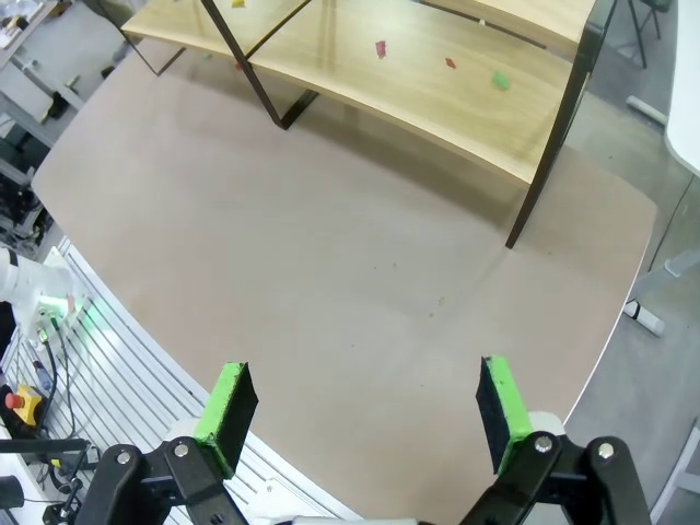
If I'm looking through this camera, how far away is the shelves seen at [438, 89]? -> That's 39.6 cm.
Relative to the camera, is the surface at [225, 302] farther off than the surface at [62, 183]? Reply YES or NO. -> NO
Distance, the surface at [228, 212] to the shelves seen at [438, 89]? -> Roughly 36.6 cm.
Okay, how far behind the surface at [395, 310] does the surface at [58, 291] sit? -> 25.0 cm more distance.
